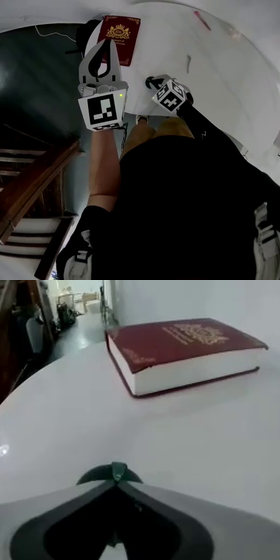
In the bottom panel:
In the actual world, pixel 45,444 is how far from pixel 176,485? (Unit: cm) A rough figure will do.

14 cm

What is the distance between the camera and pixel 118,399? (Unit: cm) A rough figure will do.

21 cm

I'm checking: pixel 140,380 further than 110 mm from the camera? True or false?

True

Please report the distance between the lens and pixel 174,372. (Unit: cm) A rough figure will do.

20 cm

